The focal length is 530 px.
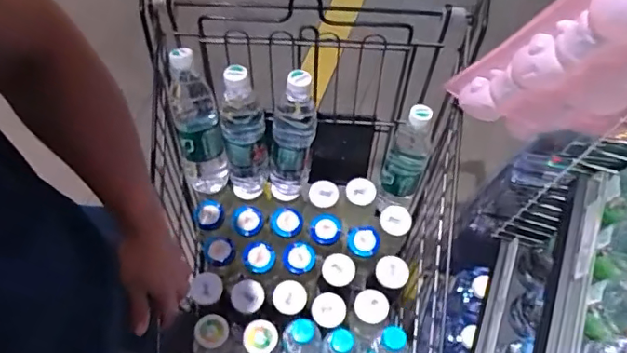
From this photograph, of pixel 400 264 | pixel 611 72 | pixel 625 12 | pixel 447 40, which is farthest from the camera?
pixel 400 264

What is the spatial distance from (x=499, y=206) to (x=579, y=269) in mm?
228

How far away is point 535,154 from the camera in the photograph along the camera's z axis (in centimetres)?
67.7

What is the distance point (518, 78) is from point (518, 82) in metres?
0.010

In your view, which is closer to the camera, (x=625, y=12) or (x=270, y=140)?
(x=625, y=12)

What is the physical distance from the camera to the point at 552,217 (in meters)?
0.762

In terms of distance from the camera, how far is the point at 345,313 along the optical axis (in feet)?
2.569

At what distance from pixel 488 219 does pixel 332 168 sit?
26.6cm

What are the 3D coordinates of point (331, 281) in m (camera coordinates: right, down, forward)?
(0.027, 0.157, 0.794)

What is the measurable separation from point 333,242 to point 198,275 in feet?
0.688

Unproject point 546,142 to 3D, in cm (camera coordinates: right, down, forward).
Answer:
(28.4, -4.1, 65.4)

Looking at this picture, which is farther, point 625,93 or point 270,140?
point 270,140

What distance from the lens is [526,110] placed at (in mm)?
656

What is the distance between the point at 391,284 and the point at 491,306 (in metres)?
0.182

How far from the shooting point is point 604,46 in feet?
1.620

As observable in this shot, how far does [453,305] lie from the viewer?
967 mm

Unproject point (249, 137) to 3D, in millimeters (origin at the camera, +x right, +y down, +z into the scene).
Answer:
(-95, -58, 785)

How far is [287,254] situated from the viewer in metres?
0.801

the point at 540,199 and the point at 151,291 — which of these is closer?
the point at 151,291

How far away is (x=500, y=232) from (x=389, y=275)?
20.4 centimetres

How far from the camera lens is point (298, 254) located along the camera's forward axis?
2.619ft

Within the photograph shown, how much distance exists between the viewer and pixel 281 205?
0.866 m

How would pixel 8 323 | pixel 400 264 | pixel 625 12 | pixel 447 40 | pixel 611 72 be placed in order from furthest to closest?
pixel 400 264
pixel 447 40
pixel 611 72
pixel 625 12
pixel 8 323
